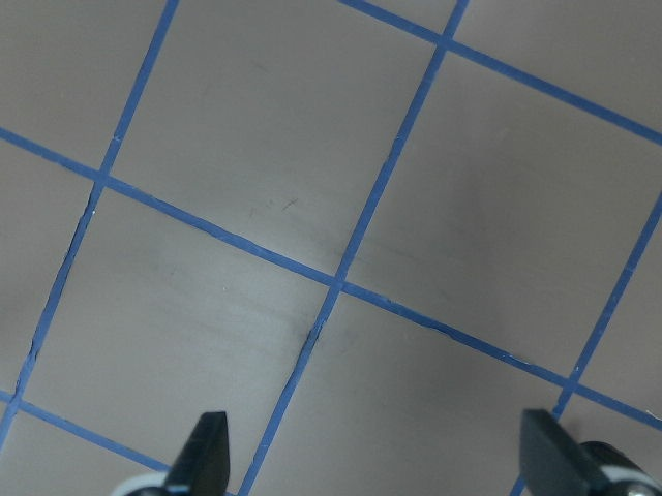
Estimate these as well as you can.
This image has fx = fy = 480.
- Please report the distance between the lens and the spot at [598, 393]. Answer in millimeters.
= 452
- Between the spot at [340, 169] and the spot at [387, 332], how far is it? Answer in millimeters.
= 159
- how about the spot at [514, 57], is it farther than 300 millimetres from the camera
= yes
